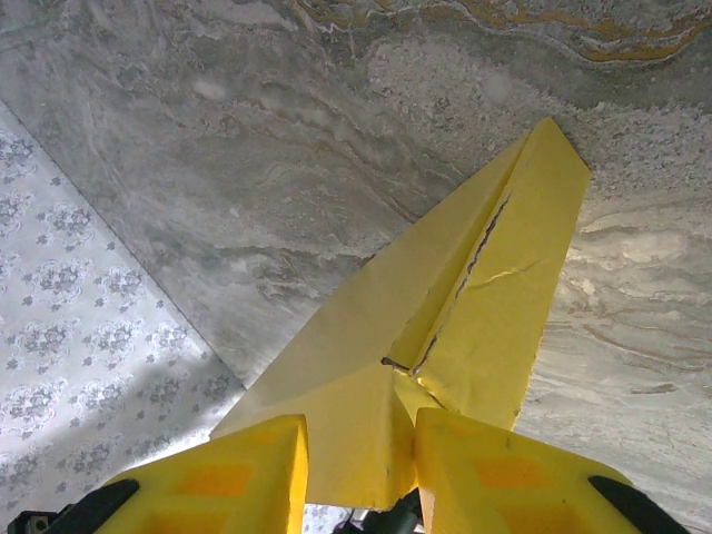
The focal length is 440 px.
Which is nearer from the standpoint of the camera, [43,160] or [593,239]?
[593,239]

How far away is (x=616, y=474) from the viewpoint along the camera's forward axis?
0.07 meters

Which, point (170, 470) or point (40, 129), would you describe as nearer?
point (170, 470)

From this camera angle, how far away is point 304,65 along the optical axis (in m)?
0.23

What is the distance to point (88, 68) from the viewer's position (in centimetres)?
37.5

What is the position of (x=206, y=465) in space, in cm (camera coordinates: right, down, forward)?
(-2.5, 3.3, 7.1)

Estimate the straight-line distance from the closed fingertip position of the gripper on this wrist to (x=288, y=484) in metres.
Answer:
0.02

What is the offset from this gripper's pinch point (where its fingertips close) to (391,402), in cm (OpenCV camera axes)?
(0.6, -0.6, 0.3)

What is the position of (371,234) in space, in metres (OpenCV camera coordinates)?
(0.009, -0.022, 0.287)

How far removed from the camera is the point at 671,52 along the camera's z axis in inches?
5.44

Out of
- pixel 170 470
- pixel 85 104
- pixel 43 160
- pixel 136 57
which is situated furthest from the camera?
pixel 43 160

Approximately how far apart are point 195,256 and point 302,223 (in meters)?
0.23

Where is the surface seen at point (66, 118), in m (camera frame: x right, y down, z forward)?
(-0.324, -0.166, 0.479)

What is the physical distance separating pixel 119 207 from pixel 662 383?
59.2 cm

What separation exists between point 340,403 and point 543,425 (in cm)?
24.5

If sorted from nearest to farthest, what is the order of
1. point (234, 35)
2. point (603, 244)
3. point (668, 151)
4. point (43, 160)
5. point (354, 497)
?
point (354, 497), point (668, 151), point (603, 244), point (234, 35), point (43, 160)

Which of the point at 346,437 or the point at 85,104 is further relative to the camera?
the point at 85,104

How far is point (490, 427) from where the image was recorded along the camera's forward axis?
3.16 inches

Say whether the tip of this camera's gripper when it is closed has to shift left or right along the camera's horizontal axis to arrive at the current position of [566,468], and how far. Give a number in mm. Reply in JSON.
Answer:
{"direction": "right", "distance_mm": 31}

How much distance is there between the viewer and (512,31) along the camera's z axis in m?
0.16

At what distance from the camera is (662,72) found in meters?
0.14

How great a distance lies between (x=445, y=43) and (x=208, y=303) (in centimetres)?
49.1

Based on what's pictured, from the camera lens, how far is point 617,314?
211 mm

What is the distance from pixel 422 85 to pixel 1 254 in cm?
64.3

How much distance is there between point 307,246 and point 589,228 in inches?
8.16

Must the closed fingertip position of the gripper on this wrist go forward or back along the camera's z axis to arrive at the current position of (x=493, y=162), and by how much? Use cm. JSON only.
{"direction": "forward", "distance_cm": 8.2}

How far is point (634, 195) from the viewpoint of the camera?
172mm
